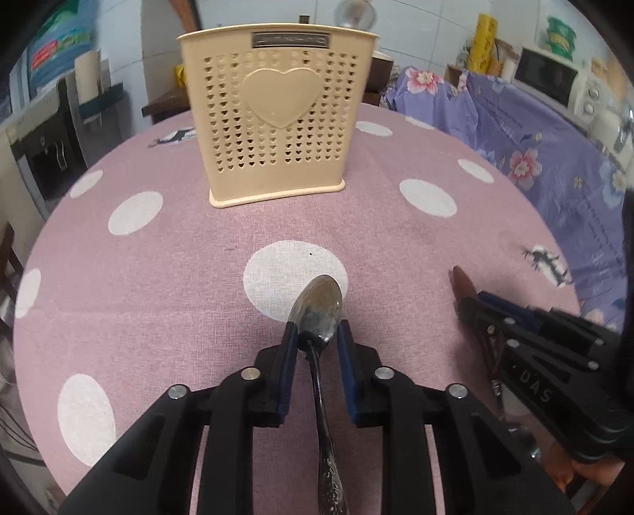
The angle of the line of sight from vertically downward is 40 degrees.
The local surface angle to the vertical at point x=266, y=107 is 3 degrees.
